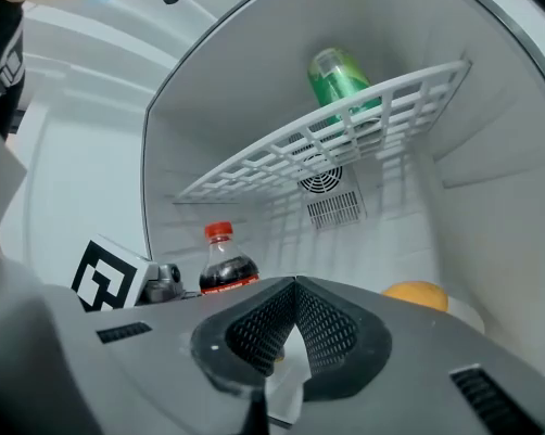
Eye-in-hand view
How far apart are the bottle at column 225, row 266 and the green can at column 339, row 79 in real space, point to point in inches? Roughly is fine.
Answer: 9
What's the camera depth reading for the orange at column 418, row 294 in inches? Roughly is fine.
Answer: 5
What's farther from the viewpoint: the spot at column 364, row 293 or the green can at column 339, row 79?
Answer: green can at column 339, row 79
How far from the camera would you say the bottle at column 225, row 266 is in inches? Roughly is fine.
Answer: 6
